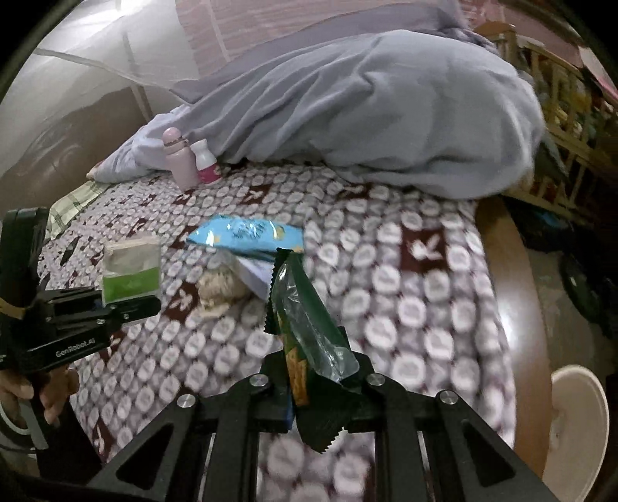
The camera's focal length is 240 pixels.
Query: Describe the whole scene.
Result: A bed with a patterned sheet has a quilt heaped at the far side, with bottles, wrappers and a crumpled wad lying on the sheet. Black grippers reach in from the bottom and the left, and a hand holds the one on the left. Sheer netting hangs behind the bed, and a pale round container stands on the floor at the right.
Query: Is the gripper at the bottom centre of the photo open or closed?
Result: Closed on a wrapper
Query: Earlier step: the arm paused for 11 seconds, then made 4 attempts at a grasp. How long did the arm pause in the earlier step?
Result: 11 seconds
Query: Check: the light blue wrapper at (247, 234) nearer than 10 cm to camera?
Result: nope
Query: At what distance from the camera does the crumpled beige wad at (220, 290) appear in cm?
Result: Looking through the camera, the crumpled beige wad at (220, 290) is about 23.4 cm away.
Query: need distance the crumpled beige wad at (220, 290) to the dark green snack wrapper at (305, 328)
[cm]
Result: The Euclidean distance from the crumpled beige wad at (220, 290) to the dark green snack wrapper at (305, 328) measures 17.6 cm.
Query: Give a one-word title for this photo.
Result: Tidying
